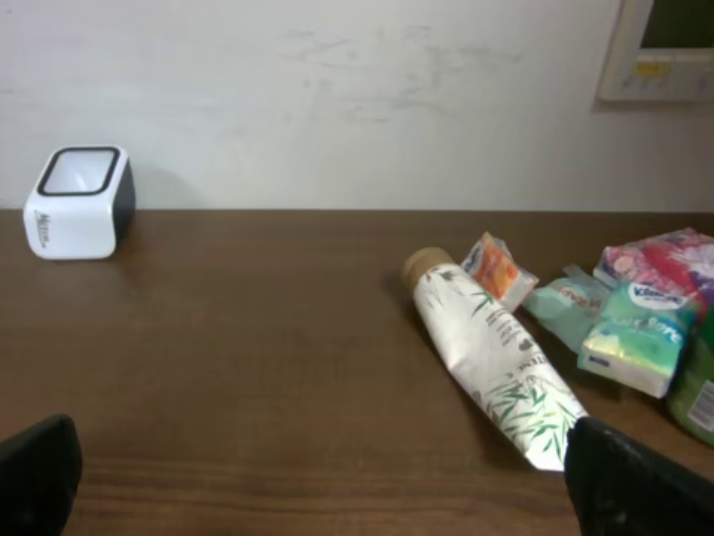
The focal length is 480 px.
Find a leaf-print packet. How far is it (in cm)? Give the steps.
Pixel: (502, 369)
Edge pixels: (461, 387), (524, 328)
Size in pixels = sqrt((524 - 461)**2 + (387 - 328)**2) = 86 px
Physical size ~ 6.0 cm
Depth = focal length * physical size / size in pixels = 480 * 6.0 / 86 = 33.5 cm
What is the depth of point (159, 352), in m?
0.381
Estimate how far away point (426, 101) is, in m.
0.568
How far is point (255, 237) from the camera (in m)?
0.560
